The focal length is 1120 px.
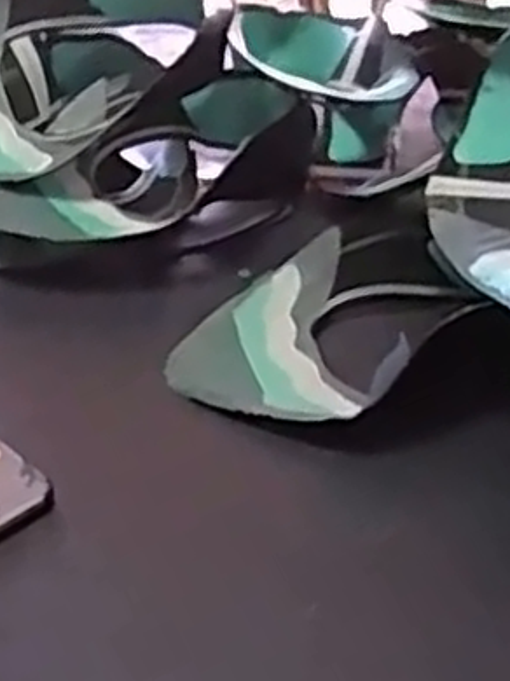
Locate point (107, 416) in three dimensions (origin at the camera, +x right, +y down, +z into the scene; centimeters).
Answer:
(-8.4, 4.3, 63.6)

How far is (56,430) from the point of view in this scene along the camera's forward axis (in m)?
0.62

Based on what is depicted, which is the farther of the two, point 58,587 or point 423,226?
point 423,226

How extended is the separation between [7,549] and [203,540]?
96mm

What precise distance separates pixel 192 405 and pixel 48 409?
0.275 ft

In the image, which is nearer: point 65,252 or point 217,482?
point 217,482

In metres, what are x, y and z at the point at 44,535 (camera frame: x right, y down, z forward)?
(-0.105, 0.098, 0.553)

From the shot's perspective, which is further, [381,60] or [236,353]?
[381,60]

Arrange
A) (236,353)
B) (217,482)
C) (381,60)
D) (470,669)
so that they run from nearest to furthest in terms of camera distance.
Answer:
(470,669) < (217,482) < (236,353) < (381,60)

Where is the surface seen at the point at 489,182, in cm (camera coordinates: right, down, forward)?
(14.1, -9.6, 70.9)

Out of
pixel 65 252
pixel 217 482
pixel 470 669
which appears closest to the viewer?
pixel 470 669

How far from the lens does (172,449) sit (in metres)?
0.61

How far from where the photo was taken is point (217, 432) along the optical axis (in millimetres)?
624

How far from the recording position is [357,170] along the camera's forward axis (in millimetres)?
882

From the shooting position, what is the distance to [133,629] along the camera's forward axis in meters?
0.51

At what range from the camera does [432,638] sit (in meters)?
0.52

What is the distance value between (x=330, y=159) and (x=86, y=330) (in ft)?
0.96

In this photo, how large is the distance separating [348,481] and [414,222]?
20.8 cm

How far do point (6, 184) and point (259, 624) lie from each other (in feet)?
1.25

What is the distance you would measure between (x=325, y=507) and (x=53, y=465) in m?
0.15

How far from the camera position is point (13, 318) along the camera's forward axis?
0.70 m

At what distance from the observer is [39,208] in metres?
0.75

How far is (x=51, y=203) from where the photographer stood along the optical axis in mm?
754
